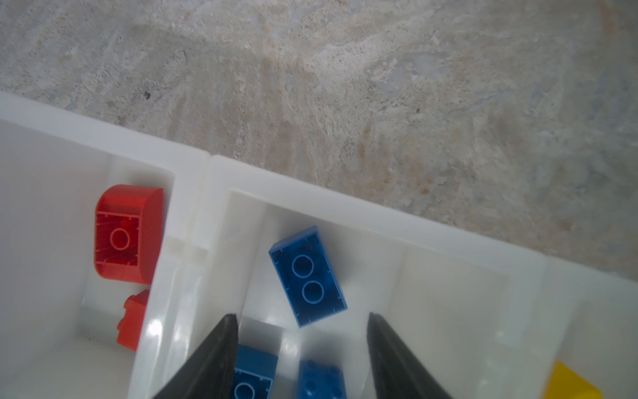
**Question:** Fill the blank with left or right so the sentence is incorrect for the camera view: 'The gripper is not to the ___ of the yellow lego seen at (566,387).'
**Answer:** Left.

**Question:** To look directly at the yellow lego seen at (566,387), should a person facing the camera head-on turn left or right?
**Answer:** Left.

